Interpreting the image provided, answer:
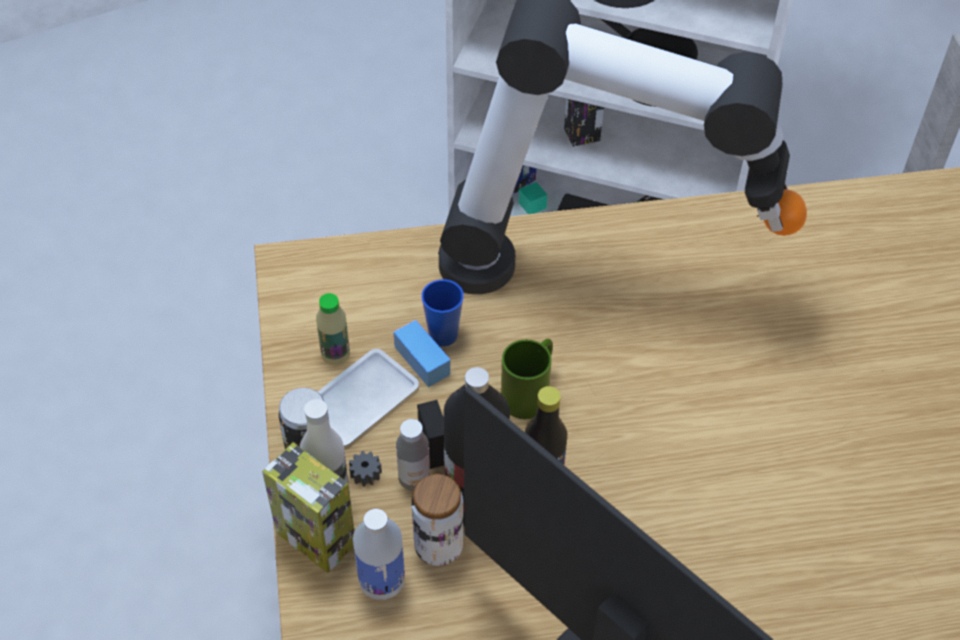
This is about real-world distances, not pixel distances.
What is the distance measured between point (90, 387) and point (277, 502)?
4.865 ft

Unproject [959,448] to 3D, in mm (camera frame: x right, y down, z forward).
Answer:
(719, 193, 2025)

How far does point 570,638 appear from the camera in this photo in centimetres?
182.1

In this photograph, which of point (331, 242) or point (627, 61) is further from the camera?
point (331, 242)

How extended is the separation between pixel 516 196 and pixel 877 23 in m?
1.303

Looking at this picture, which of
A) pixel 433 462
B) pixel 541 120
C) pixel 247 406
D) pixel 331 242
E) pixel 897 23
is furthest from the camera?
pixel 897 23

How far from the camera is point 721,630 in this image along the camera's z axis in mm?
1420

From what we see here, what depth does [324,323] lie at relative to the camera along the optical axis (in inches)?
80.13

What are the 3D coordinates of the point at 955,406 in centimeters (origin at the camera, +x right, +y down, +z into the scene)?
(73.0, 13.3, 207.2)

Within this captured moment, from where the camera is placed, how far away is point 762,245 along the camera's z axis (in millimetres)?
2271

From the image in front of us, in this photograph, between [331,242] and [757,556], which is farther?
[331,242]

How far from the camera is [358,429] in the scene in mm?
2034

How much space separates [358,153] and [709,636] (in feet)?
7.907

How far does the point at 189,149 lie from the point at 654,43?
4.339ft

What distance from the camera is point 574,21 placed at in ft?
6.002

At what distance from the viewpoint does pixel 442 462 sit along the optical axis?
1990 millimetres

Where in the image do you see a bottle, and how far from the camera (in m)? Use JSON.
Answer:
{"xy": [332, 330], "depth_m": 2.042}

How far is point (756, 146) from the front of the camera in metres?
1.840
